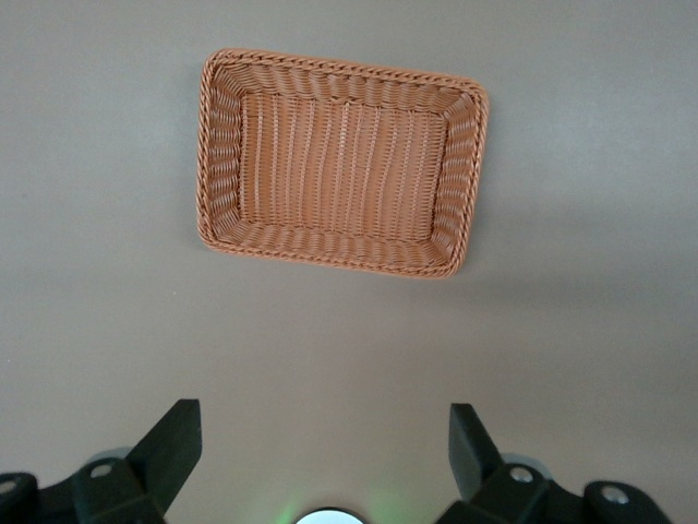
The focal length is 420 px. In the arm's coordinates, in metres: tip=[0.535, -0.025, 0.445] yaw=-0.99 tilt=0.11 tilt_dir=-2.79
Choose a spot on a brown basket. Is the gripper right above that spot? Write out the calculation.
Brown basket: at (212, 152)
Spot straight below the gripper: (352, 254)
Offset right in the picture: about -0.172 m
Offset up in the picture: about 0.135 m
Picture right, in the arm's axes = (cos(yaw), sin(yaw)) = (cos(-0.99), sin(-0.99)) = (0.549, -0.836)
Picture up, in the arm's axes = (-sin(yaw), cos(yaw)) = (0.836, 0.549)
Move = offset right * picture right + offset up * picture up = -0.172 * (0.549, -0.836) + 0.135 * (0.836, 0.549) = (0.018, 0.218) m
Goal = tip + move = (0.535, -0.025) + (0.018, 0.218) = (0.553, 0.193) m
Length of the move = sqrt(0.018^2 + 0.218^2) = 0.219 m
Lined up (within 0.02 m)? 0.219 >= 0.02, so no
